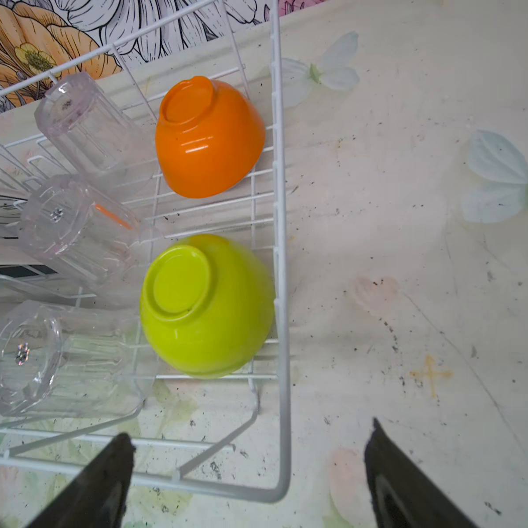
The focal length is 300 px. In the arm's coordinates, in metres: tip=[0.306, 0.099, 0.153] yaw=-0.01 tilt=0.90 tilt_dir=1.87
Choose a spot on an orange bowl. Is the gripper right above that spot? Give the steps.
Orange bowl: at (211, 130)
Going straight down, the gripper lands at: (315, 422)
Error right in the picture ≈ -0.056 m
Error up in the picture ≈ 0.214 m
Picture right, in the arm's axes = (cos(yaw), sin(yaw)) = (cos(-0.01), sin(-0.01)) = (1.000, -0.010)
Picture up, in the arm's axes = (-sin(yaw), cos(yaw)) = (0.010, 1.000)
Move = error right × picture right + error up × picture up = -0.056 × (1.000, -0.010) + 0.214 × (0.010, 1.000) = (-0.054, 0.215) m
Target = tip + move = (0.306, 0.099) + (-0.054, 0.215) = (0.252, 0.314) m
Distance to move = √((-0.054)² + 0.215²) = 0.222 m
Lined up (within 0.02 m)? 0.222 ≥ 0.02, so no
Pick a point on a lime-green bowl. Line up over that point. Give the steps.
Lime-green bowl: at (209, 290)
Going straight down, the gripper lands at: (315, 422)
Error right in the picture ≈ -0.043 m
Error up in the picture ≈ 0.073 m
Picture right, in the arm's axes = (cos(yaw), sin(yaw)) = (cos(-0.01), sin(-0.01)) = (1.000, -0.010)
Picture up, in the arm's axes = (-sin(yaw), cos(yaw)) = (0.010, 1.000)
Move = error right × picture right + error up × picture up = -0.043 × (1.000, -0.010) + 0.073 × (0.010, 1.000) = (-0.042, 0.073) m
Target = tip + move = (0.306, 0.099) + (-0.042, 0.073) = (0.264, 0.172) m
Distance to move = √((-0.042)² + 0.073²) = 0.084 m
Lined up before the move (within 0.02 m)? 0.084 ≥ 0.02, so no
